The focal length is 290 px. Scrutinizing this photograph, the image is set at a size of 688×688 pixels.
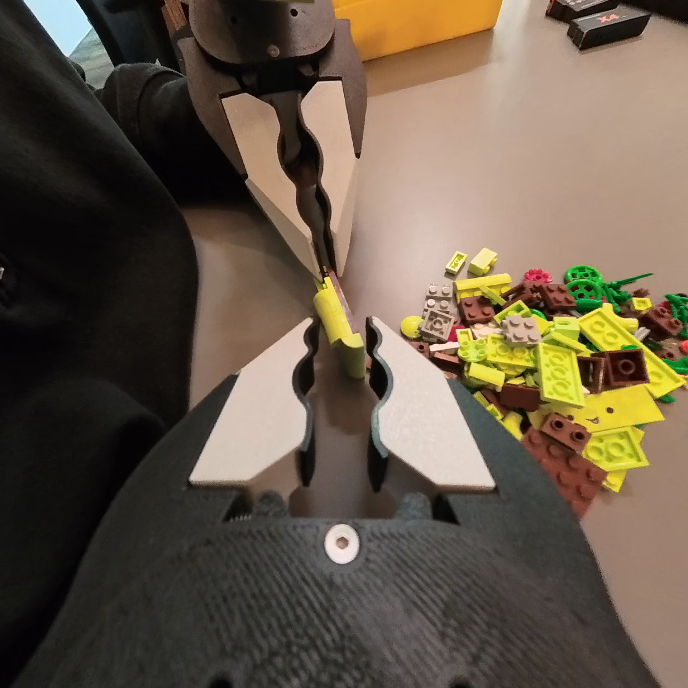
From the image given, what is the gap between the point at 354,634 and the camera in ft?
0.133

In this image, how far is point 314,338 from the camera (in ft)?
0.402

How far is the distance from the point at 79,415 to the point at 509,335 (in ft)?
0.709

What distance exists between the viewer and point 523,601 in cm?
4.4

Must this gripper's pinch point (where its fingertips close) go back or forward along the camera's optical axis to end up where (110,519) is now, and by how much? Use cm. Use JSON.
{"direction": "back", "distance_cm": 9.6}

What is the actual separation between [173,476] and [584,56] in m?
0.466

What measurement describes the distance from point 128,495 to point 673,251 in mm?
286

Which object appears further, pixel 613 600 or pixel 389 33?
pixel 389 33

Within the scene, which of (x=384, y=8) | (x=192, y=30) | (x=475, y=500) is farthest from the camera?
(x=384, y=8)

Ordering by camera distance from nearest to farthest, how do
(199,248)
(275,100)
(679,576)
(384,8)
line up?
(679,576), (275,100), (199,248), (384,8)

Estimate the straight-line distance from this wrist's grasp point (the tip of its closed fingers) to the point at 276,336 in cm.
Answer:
6.5

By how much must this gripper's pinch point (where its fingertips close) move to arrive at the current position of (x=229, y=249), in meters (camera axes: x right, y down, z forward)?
(-0.097, -0.065, 0.091)

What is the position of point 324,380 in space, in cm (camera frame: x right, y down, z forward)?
(-1.2, 2.3, 17.8)

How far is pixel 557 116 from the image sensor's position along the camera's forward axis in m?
0.249

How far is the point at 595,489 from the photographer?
0.122 m

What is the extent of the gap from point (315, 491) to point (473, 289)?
14.9 centimetres

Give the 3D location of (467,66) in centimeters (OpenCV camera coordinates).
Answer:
(13.2, -29.6, 30.8)

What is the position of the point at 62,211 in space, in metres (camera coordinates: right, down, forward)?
(-0.154, -0.072, 0.157)

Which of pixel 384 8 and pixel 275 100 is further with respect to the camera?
pixel 384 8

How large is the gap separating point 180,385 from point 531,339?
0.205 m

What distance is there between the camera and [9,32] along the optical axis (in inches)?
5.84

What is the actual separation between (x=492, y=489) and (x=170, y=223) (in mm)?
259

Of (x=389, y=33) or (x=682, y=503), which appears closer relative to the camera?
(x=682, y=503)

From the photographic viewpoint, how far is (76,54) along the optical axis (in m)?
2.658

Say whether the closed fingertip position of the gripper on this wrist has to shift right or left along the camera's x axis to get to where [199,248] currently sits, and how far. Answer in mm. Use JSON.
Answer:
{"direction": "left", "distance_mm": 126}

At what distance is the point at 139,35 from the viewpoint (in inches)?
30.43

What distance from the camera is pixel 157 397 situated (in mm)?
171
